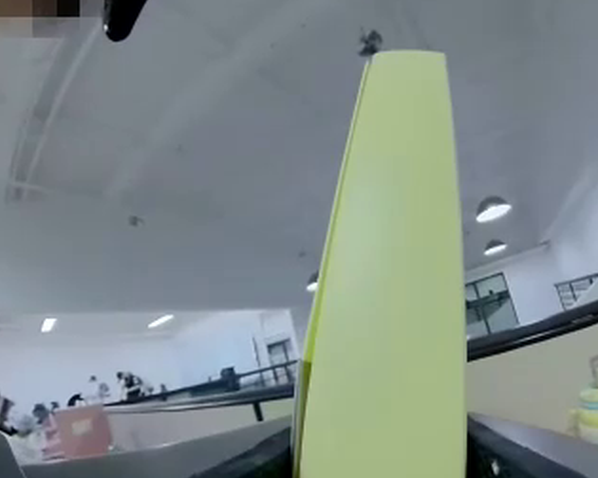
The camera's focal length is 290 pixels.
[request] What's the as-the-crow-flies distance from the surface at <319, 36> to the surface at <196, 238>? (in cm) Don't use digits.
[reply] three hundred nine centimetres
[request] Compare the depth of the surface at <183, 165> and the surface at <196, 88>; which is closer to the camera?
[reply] the surface at <196, 88>
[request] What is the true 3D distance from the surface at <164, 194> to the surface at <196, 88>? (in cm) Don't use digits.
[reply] one hundred fifty-six centimetres
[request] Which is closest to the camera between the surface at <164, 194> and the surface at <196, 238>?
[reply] the surface at <164, 194>
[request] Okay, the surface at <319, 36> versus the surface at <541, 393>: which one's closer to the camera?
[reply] the surface at <541, 393>
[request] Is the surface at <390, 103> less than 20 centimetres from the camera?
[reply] yes
